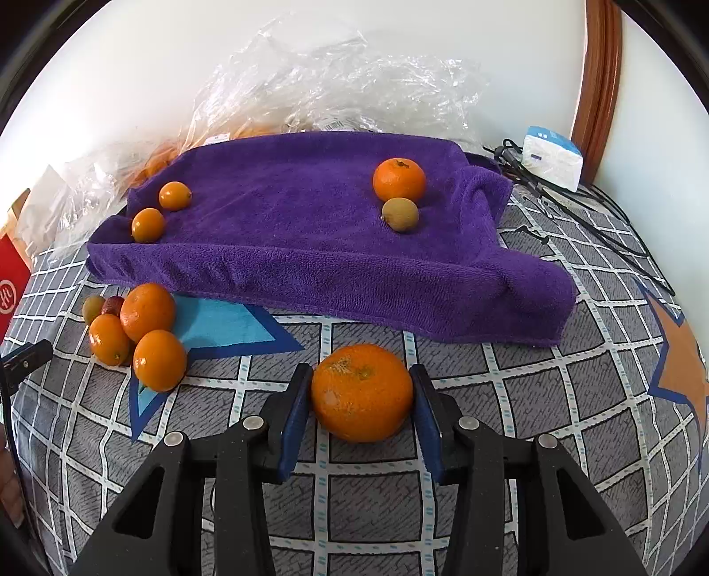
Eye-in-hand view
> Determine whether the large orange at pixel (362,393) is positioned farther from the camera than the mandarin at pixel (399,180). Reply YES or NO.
NO
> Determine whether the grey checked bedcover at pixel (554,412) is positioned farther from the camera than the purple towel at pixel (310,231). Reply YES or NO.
NO
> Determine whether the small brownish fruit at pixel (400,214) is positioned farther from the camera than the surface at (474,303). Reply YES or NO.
YES
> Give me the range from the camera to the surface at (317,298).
13.7 cm.
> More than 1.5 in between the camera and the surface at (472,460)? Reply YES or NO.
YES
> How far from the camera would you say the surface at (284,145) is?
26.2 cm from the camera.
